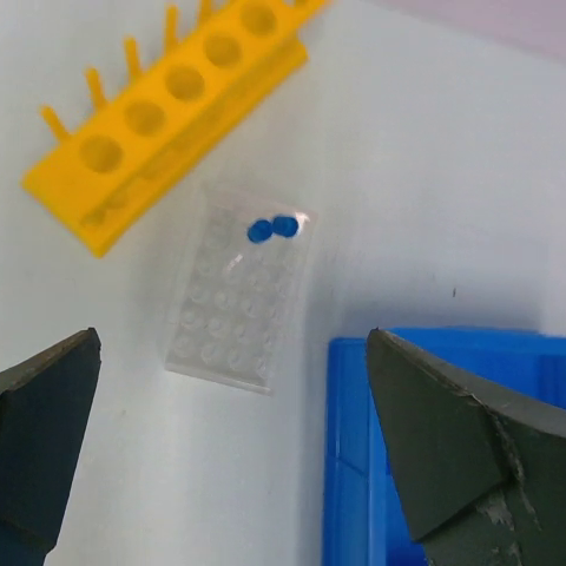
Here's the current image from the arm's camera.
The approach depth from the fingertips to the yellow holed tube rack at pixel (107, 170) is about 5.1 in.
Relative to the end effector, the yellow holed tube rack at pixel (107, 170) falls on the left.
